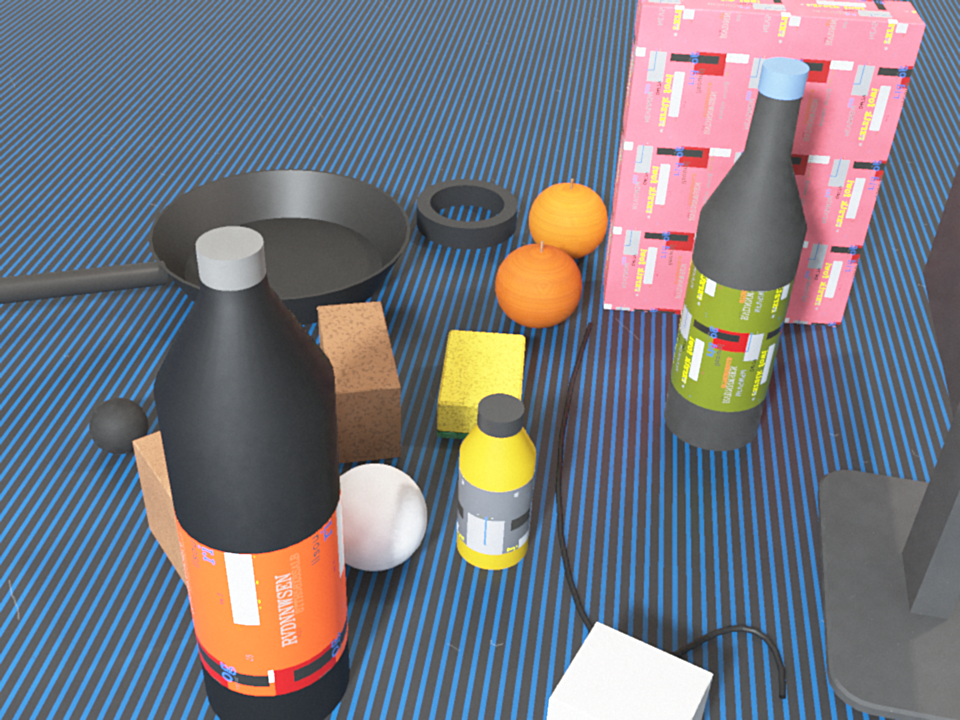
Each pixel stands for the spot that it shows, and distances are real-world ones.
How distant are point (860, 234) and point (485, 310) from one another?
335 mm

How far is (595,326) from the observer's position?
1.003m

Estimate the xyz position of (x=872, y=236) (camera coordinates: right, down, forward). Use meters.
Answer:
(0.409, -0.129, 1.154)

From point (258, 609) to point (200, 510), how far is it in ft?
0.234

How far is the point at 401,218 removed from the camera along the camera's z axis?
1063mm

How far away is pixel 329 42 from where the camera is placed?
1.527m

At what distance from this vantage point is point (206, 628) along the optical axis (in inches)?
23.98

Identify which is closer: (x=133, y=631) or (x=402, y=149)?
(x=133, y=631)

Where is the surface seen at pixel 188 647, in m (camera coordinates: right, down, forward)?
(-0.185, 0.182, 0.702)

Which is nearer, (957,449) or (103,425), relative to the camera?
(957,449)

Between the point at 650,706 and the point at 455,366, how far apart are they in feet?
1.187

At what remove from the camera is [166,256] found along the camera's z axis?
1.020m

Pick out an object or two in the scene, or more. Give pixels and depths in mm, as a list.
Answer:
- sponge (476, 377): 877 mm

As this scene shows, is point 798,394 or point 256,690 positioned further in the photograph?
point 798,394

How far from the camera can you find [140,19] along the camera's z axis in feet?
5.148

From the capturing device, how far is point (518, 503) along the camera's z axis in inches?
28.83

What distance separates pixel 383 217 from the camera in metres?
1.090

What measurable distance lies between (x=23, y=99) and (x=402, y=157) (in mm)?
480
